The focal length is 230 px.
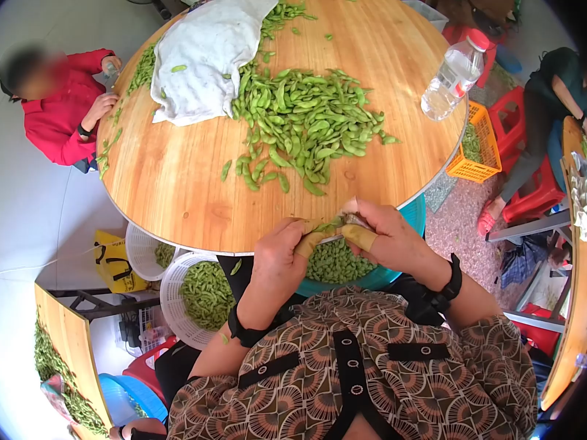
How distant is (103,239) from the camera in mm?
934

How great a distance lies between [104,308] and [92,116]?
72.0 cm

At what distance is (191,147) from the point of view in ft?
1.36

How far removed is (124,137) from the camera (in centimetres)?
46.3

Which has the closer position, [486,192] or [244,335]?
[244,335]

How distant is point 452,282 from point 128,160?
2.251 ft

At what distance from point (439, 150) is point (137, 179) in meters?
0.64

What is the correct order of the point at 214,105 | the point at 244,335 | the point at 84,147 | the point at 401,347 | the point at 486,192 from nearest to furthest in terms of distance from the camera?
the point at 401,347
the point at 244,335
the point at 214,105
the point at 84,147
the point at 486,192

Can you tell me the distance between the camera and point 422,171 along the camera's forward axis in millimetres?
345

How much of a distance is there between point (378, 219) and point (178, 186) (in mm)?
366

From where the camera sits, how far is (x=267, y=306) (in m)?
0.26

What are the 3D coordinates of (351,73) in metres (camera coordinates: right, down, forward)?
(0.131, -0.312, 0.400)

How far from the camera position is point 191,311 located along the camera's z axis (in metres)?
0.93

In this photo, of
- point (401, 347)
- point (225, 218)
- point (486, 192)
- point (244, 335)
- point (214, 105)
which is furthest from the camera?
point (486, 192)

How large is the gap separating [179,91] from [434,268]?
0.59 meters

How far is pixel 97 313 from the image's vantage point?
0.52 meters

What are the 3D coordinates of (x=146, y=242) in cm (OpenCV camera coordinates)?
(-85.8, 13.9, 112.3)

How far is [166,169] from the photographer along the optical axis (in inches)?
16.38

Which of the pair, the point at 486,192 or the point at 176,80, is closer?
the point at 176,80

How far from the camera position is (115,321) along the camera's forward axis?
0.94m

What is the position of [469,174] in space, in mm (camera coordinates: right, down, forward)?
(1051, -255, 1014)

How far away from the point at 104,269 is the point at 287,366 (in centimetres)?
114.9
